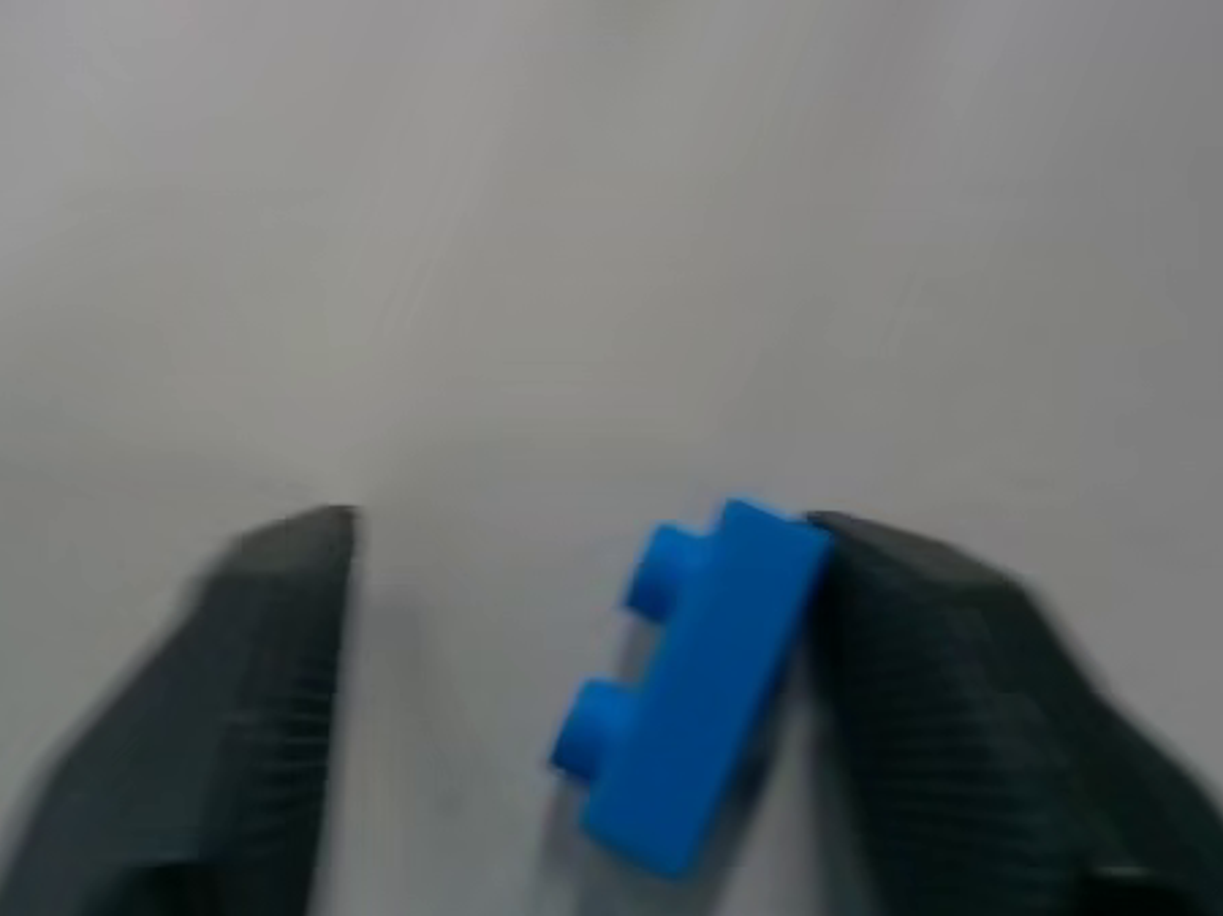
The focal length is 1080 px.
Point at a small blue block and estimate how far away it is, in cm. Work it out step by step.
Location: (656, 748)
Endpoints: (606, 843), (759, 509)
Apparent span = √((759 − 606)² + (843 − 509)²) = 367 px
True span ≈ 3.2 cm
Depth = focal length × true span ÷ apparent span = 1080 × 3.2 ÷ 367 = 9.4 cm
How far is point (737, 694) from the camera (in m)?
0.092
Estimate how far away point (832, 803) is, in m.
0.100
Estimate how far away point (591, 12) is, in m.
0.122
